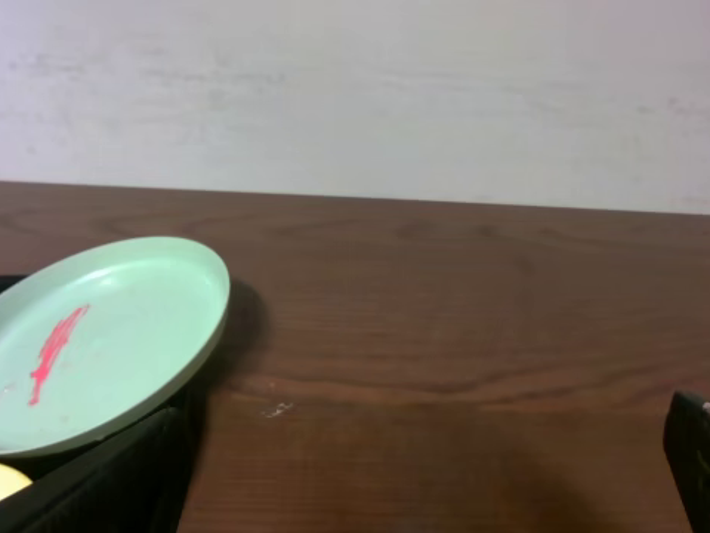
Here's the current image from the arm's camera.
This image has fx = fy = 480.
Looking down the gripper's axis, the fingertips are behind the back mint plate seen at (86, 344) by 0.206 meters.
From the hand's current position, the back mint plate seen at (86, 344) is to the left.
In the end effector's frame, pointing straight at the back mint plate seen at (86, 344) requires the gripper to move down.
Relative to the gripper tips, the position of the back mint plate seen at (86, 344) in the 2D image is higher.
